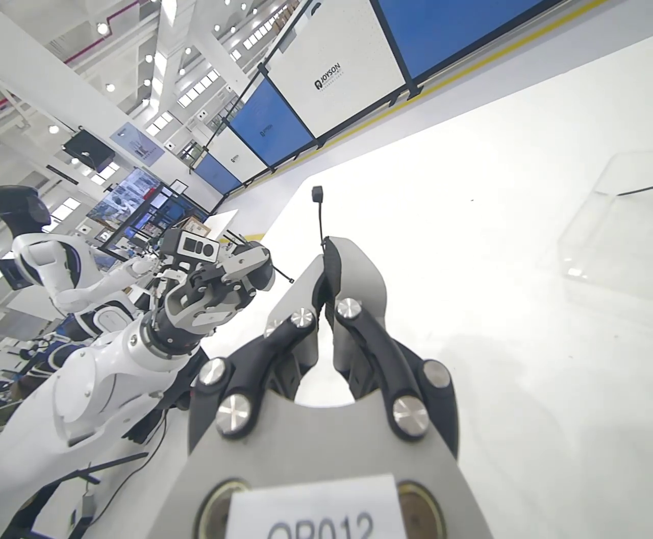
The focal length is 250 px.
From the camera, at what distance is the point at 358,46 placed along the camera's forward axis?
2032mm

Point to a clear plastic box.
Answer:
(603, 219)

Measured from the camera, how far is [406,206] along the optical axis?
0.36 metres

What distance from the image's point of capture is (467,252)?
255 millimetres

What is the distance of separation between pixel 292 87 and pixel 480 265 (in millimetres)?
3160

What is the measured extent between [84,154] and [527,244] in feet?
20.03

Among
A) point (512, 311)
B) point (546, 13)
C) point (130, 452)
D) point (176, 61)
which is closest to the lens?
point (512, 311)

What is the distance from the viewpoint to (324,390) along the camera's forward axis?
26.5 cm

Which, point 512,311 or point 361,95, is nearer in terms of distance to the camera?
point 512,311

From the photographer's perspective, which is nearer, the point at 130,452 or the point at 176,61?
the point at 130,452

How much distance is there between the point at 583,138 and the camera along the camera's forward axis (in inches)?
9.58

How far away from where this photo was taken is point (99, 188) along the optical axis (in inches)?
170.28

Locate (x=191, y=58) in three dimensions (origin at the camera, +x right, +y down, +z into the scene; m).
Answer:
(-2.888, -4.127, 4.716)

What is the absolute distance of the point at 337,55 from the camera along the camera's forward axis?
7.103 feet

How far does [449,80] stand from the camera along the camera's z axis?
5.906ft

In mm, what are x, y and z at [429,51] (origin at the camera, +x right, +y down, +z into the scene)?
(804, -1665, 1859)

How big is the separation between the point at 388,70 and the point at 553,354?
8.675 ft

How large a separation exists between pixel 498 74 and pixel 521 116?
5.580 feet
